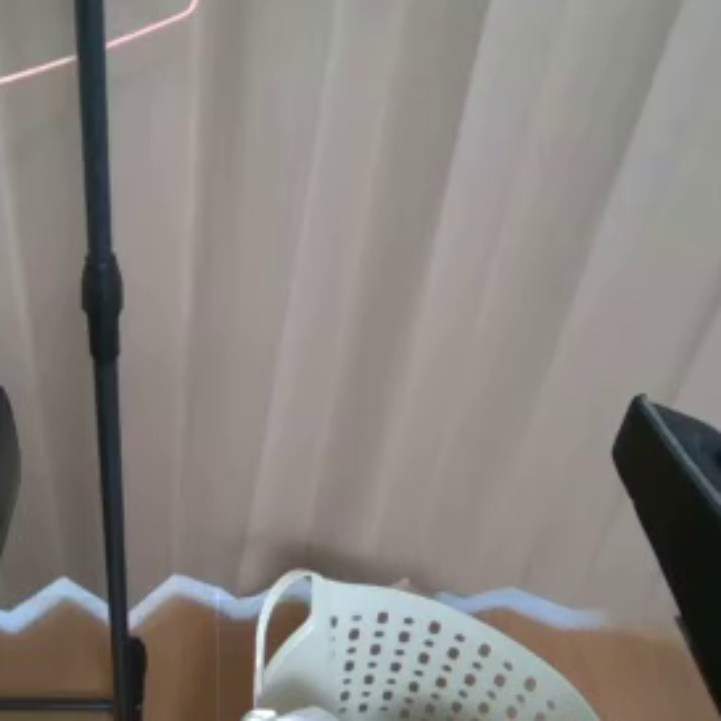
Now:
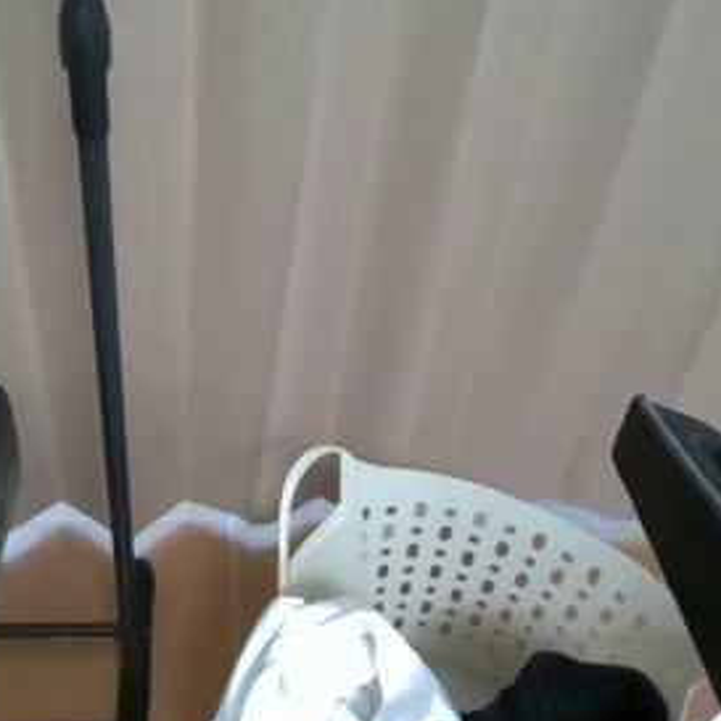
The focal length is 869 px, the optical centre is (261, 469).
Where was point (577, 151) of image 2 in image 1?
[524, 318]
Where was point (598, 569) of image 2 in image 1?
[533, 678]
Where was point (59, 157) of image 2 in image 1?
[72, 313]
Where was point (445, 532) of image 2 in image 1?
[403, 636]
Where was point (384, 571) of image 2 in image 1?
[350, 666]
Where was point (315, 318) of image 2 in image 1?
[294, 440]
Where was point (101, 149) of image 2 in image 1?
[113, 372]
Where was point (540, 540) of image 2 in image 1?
[485, 648]
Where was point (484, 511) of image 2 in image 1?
[438, 621]
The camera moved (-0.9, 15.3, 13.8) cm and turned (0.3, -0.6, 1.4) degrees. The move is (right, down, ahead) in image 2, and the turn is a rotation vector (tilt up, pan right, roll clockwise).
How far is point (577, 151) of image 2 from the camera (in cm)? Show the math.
In image 1: (524, 318)
Lens distortion: small
Corrected for the turn = (524, 318) rotated by (-0.3, 0.6, -1.4) degrees = (530, 316)
Disparity in y = 316 − 151 = 165 px
Pixels from centre = 316 − 469 = -153 px
Depth = (focal length × move down − pixels from centre × move ahead) ÷ disparity = (869 × 15.3 − (-153) × 13.8) ÷ 165 = (13295.7 − (-2111.4)) ÷ 165 = 15407.1 ÷ 165 = 93.4 cm
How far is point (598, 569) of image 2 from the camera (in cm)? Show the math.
In image 1: (533, 678)
Lens distortion: small
Corrected for the turn = (533, 678) rotated by (-0.3, 0.6, -1.4) degrees = (548, 677)
Disparity in y = 677 − 569 = 108 px
Pixels from centre = 677 − 469 = 208 px
Depth = (focal length × move down − pixels from centre × move ahead) ÷ disparity = (869 × 15.3 − 208 × 13.8) ÷ 108 = (13295.7 − 2870.4) ÷ 108 = 10425.3 ÷ 108 = 96.5 cm
